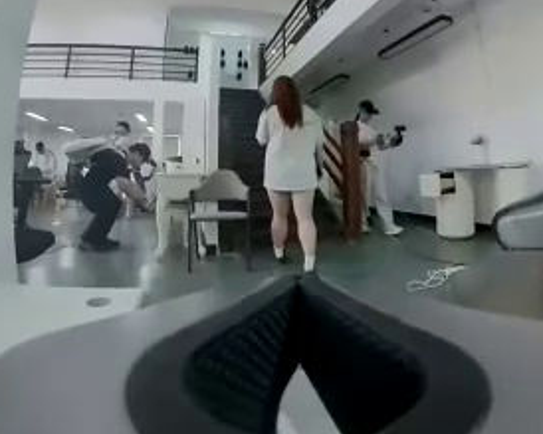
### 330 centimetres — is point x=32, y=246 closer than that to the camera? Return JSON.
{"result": true}

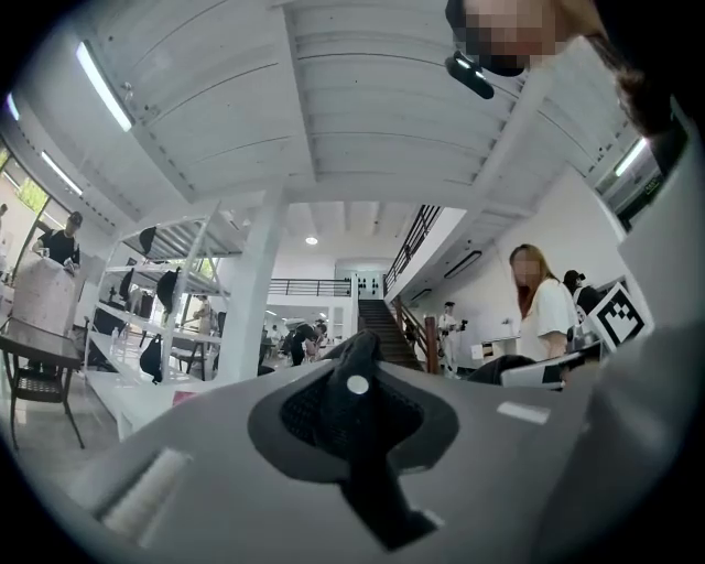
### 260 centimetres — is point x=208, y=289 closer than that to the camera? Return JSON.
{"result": true}

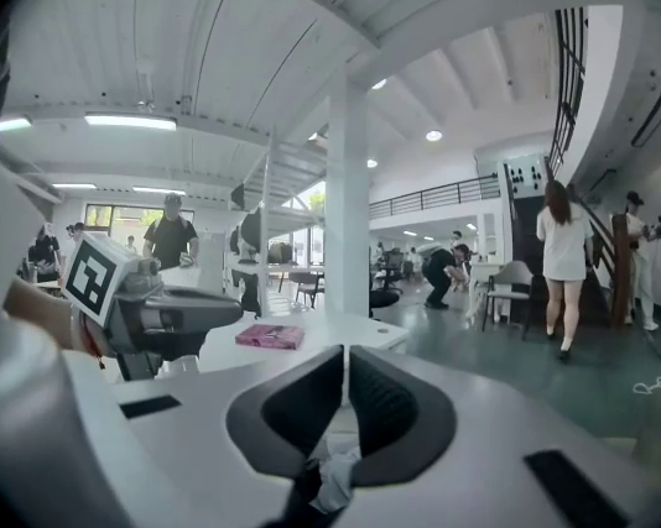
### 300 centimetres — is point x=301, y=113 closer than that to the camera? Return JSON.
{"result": true}

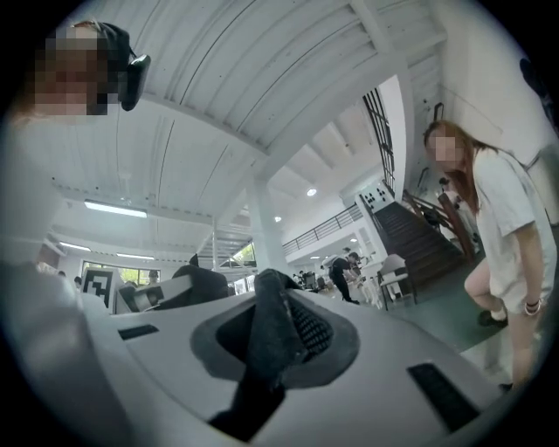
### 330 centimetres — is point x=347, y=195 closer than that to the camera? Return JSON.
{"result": false}

